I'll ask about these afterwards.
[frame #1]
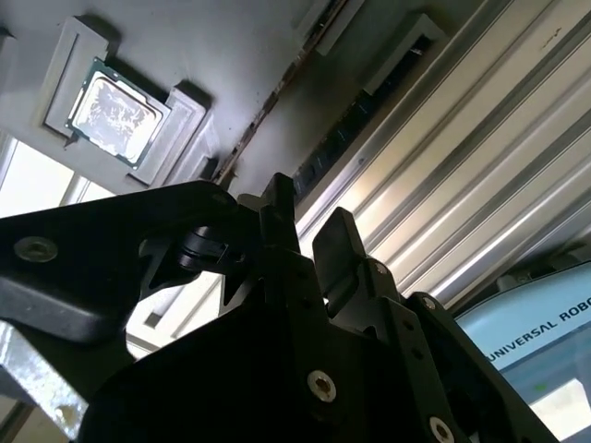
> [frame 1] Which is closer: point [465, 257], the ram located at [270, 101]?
the ram located at [270, 101]
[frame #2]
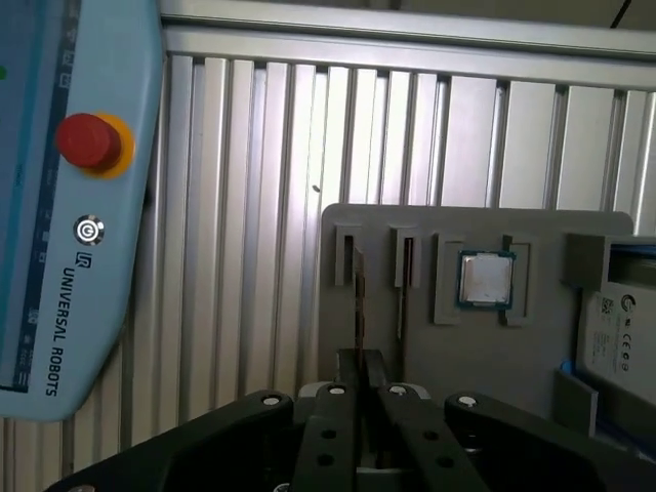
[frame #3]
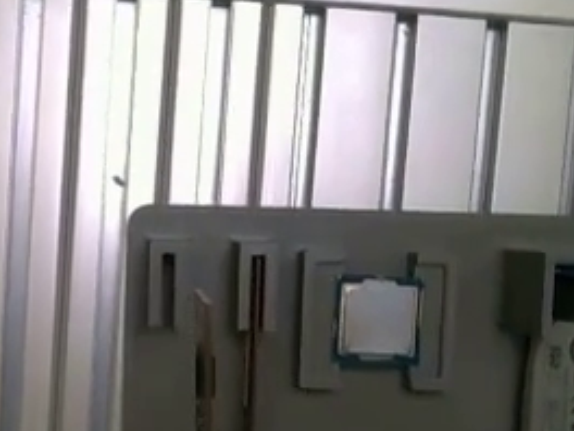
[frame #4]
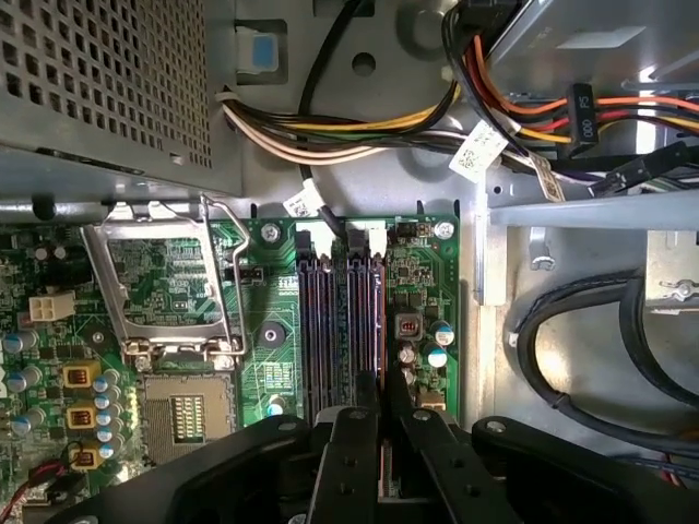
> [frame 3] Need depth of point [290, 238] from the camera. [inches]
14.5 inches
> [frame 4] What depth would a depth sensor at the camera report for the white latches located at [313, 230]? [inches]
6.5 inches
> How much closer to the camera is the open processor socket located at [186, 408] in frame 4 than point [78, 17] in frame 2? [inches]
1.5 inches
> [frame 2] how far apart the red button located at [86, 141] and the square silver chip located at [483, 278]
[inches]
9.5 inches
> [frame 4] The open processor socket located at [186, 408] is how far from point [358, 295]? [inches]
3.6 inches
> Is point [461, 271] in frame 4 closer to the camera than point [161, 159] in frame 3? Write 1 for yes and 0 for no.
1
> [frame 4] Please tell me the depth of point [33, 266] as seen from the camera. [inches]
7.2 inches
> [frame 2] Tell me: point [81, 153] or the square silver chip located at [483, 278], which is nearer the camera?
point [81, 153]
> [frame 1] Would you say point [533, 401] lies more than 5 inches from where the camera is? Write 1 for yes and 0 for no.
1
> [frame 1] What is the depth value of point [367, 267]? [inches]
4.6 inches
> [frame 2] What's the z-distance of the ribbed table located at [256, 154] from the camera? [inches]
10.5 inches
